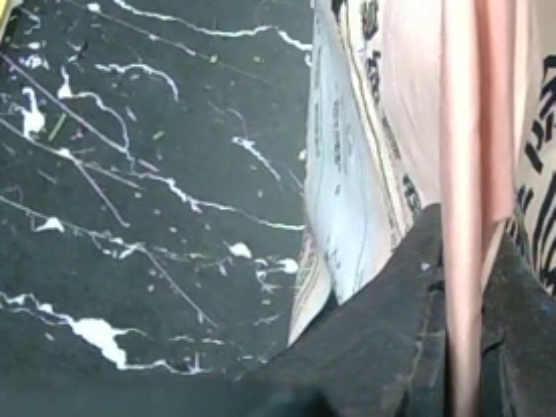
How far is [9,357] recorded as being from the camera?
406 mm

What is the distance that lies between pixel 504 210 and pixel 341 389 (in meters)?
0.036

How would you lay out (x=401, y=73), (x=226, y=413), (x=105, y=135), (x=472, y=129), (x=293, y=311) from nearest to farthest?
(x=226, y=413)
(x=472, y=129)
(x=401, y=73)
(x=293, y=311)
(x=105, y=135)

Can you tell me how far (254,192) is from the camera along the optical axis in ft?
1.262

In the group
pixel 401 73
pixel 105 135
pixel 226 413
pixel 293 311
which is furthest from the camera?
pixel 105 135

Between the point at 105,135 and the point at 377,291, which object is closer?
the point at 377,291

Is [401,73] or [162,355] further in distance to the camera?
[162,355]

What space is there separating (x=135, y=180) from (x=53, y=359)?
3.21 inches

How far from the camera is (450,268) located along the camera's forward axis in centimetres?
10.0

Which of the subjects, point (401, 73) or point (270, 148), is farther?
point (270, 148)

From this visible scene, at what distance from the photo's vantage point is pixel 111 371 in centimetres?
39.4

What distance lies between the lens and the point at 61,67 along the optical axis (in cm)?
41.0

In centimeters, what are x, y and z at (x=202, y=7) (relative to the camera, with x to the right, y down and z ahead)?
(-3.2, -8.9, 39.6)

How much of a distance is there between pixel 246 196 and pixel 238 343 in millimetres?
61

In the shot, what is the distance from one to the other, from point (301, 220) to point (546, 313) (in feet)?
0.931

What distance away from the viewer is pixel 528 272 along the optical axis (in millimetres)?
110

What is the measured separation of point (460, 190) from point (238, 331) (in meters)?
0.290

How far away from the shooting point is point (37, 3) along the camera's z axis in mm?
415

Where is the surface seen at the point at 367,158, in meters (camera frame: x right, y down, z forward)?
(0.018, -0.010, 0.178)

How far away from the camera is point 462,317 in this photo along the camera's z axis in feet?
0.315

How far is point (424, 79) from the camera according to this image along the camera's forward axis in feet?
0.464

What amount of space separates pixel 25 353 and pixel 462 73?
13.37 inches

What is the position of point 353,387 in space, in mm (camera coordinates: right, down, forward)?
(7, 16, 79)
